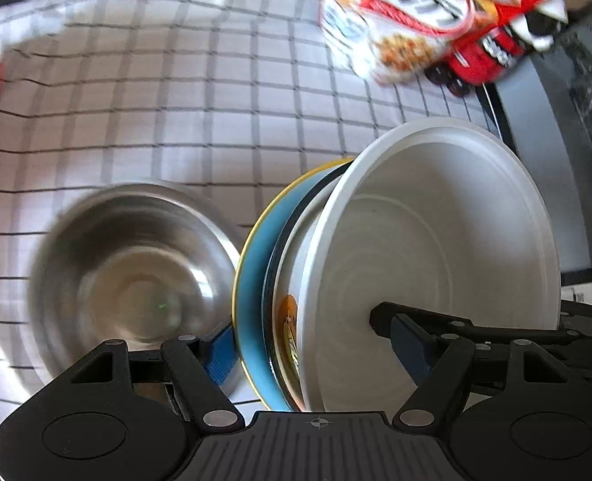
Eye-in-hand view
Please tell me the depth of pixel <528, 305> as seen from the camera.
13.8 centimeters
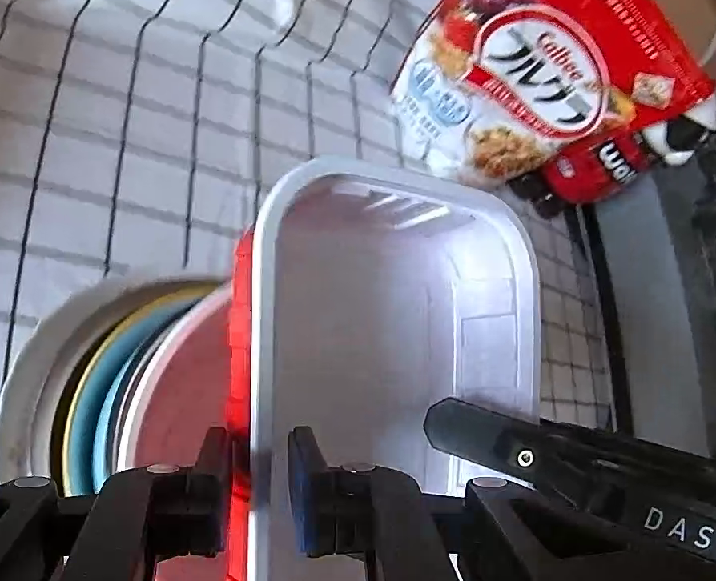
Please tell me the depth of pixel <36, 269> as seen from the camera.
27.8 centimeters
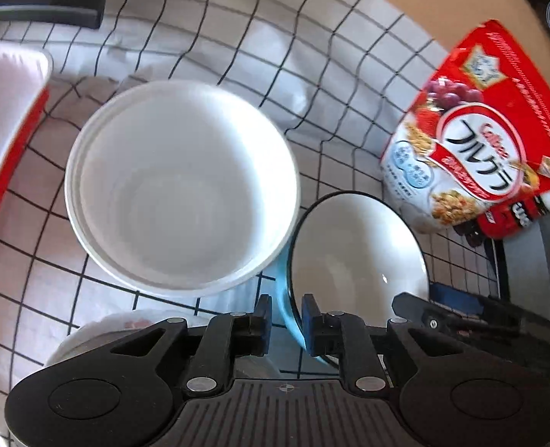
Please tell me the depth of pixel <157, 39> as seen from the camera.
23.5 centimeters
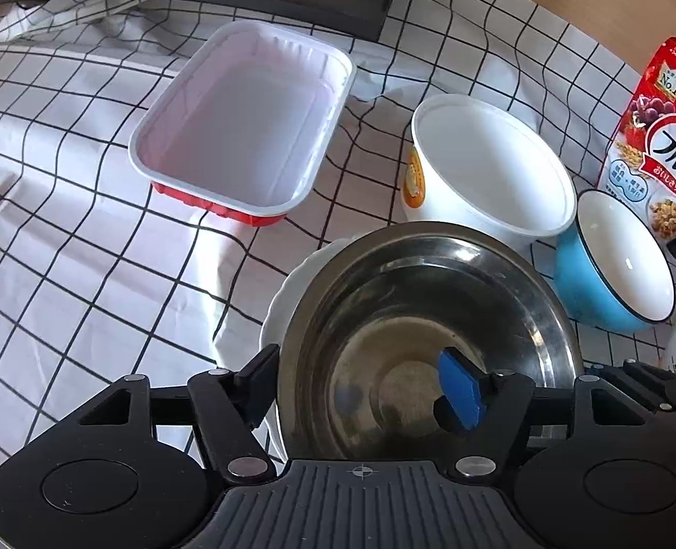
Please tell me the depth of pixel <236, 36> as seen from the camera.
26.2 centimeters
